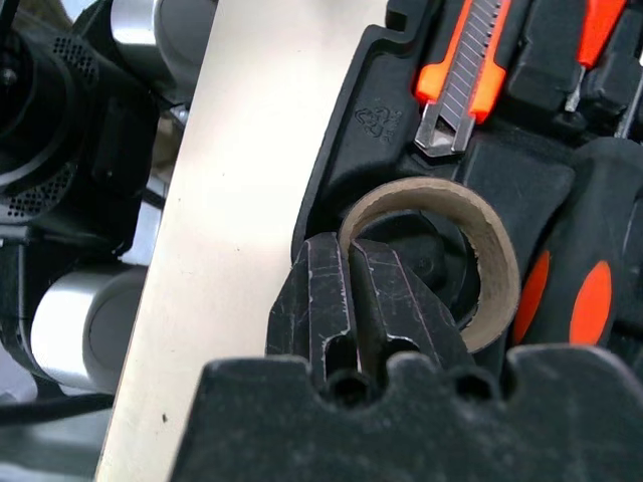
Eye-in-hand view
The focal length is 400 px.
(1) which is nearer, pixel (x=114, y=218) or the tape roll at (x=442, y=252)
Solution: The tape roll at (x=442, y=252)
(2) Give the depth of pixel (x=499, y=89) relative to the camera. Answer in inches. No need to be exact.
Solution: About 5 inches
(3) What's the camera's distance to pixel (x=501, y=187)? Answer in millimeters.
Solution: About 122 millimeters
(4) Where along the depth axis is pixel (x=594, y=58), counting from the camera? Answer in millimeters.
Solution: About 130 millimeters
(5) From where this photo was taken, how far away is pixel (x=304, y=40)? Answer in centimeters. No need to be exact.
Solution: About 16 centimeters
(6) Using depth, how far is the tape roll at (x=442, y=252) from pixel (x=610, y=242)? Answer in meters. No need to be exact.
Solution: About 0.05 meters
